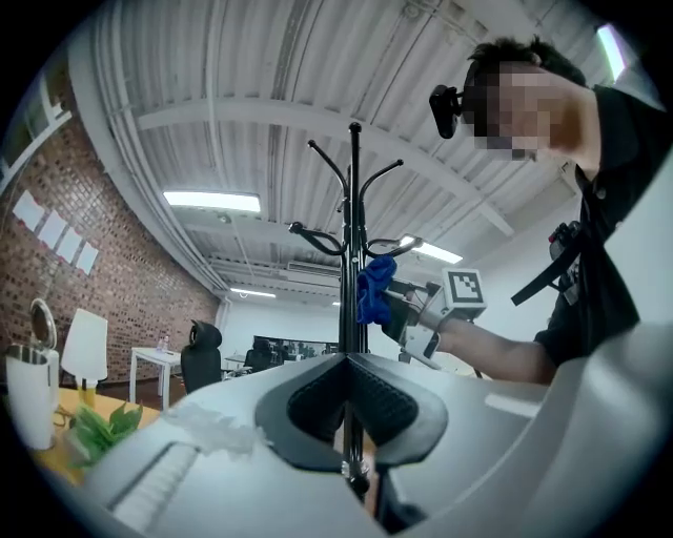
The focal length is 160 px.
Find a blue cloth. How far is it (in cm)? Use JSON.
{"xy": [374, 277], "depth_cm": 24.9}
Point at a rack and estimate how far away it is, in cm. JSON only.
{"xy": [353, 249], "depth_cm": 30.2}
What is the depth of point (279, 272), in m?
3.286
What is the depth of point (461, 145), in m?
1.195
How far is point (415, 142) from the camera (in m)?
1.271
